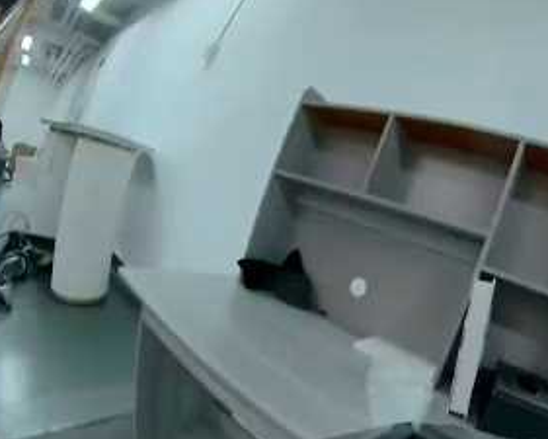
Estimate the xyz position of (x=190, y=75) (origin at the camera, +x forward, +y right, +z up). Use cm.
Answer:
(179.2, -52.0, 82.2)

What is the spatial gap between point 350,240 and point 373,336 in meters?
0.272

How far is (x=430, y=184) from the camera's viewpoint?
2.178ft

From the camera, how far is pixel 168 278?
78.9cm

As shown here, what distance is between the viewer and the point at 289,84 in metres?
1.146

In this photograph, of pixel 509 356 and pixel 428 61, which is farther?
pixel 428 61

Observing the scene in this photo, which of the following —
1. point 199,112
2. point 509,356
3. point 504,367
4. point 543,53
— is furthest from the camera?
point 199,112

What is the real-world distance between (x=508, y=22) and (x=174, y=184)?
1.529 metres

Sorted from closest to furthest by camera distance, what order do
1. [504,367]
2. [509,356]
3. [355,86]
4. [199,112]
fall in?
[504,367]
[509,356]
[355,86]
[199,112]

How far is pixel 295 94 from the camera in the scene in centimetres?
110.9

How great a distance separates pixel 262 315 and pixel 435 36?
938mm

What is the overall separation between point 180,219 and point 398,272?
3.617 feet

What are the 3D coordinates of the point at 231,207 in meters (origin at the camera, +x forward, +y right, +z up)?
(1.222, -0.164, 0.045)

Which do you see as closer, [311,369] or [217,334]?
[311,369]

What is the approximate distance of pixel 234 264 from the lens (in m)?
1.149

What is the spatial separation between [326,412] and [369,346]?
1.036 ft

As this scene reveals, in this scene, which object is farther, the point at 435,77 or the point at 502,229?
the point at 435,77

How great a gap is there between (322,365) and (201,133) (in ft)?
4.210

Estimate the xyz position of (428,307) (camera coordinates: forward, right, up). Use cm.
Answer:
(61.0, 35.5, -20.8)

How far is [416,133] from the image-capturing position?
67.1cm

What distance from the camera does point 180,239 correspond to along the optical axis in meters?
1.457

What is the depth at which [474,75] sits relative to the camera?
65.1 cm

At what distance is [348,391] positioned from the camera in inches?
16.34
